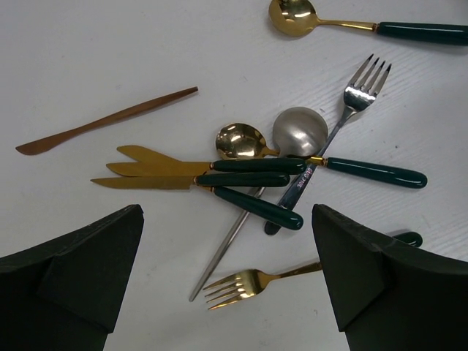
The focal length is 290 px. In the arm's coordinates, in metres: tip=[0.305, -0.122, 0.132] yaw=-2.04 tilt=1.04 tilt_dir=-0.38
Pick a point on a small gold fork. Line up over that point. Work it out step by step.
Small gold fork: at (247, 283)
Going straight down, the gripper lands at: (248, 214)
Error right in the image ≈ -0.003 m
Error up in the image ≈ -0.061 m
Image right, in the arm's axes = (cos(yaw), sin(yaw)) = (cos(-2.04), sin(-2.04)) = (-0.452, -0.892)
Image up, in the arm's axes = (-sin(yaw), cos(yaw)) = (0.892, -0.452)
Move = error right · image right + error up · image up = -0.003 · (-0.452, -0.892) + (-0.061) · (0.892, -0.452) = (-0.053, 0.030) m
Target = tip + move = (0.305, -0.122) + (-0.053, 0.030) = (0.252, -0.092) m
Distance to move = √((-0.053)² + 0.030²) = 0.061 m
Lined up before the move (within 0.02 m)? 0.061 ≥ 0.02, so no
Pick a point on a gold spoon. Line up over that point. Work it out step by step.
Gold spoon: at (239, 142)
Going straight down, the gripper lands at: (248, 214)
Error right in the image ≈ -0.005 m
Error up in the image ≈ 0.063 m
Image right, in the arm's axes = (cos(yaw), sin(yaw)) = (cos(-2.04), sin(-2.04)) = (-0.452, -0.892)
Image up, in the arm's axes = (-sin(yaw), cos(yaw)) = (0.892, -0.452)
Move = error right · image right + error up · image up = -0.005 · (-0.452, -0.892) + 0.063 · (0.892, -0.452) = (0.058, -0.024) m
Target = tip + move = (0.305, -0.122) + (0.058, -0.024) = (0.363, -0.146) m
Distance to move = √(0.058² + (-0.024)²) = 0.063 m
Lined up before the move (within 0.02 m)? 0.063 ≥ 0.02, so no
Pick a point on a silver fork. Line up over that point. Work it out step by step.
Silver fork: at (361, 93)
Going straight down, the gripper lands at: (248, 214)
Error right in the image ≈ 0.101 m
Error up in the image ≈ 0.103 m
Image right, in the arm's axes = (cos(yaw), sin(yaw)) = (cos(-2.04), sin(-2.04)) = (-0.452, -0.892)
Image up, in the arm's axes = (-sin(yaw), cos(yaw)) = (0.892, -0.452)
Move = error right · image right + error up · image up = 0.101 · (-0.452, -0.892) + 0.103 · (0.892, -0.452) = (0.046, -0.137) m
Target = tip + move = (0.305, -0.122) + (0.046, -0.137) = (0.351, -0.259) m
Distance to move = √(0.046² + (-0.137)²) = 0.145 m
Lined up before the move (within 0.02 m)? 0.145 ≥ 0.02, so no
